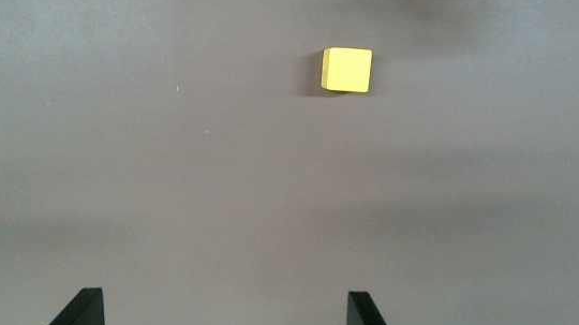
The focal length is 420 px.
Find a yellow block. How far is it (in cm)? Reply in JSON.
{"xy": [345, 65], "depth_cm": 48.6}
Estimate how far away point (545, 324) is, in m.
0.606
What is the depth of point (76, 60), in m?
0.536
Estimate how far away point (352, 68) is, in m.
0.487
